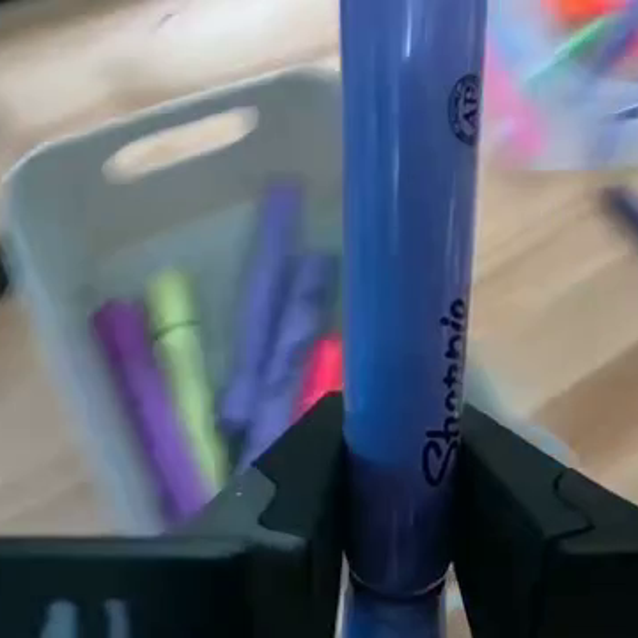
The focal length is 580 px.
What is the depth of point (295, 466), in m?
0.073
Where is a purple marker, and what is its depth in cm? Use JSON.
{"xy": [280, 210], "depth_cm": 27.1}
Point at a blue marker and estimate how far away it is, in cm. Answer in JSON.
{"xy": [410, 38], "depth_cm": 6.2}
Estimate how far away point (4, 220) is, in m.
0.185
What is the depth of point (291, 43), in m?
0.320
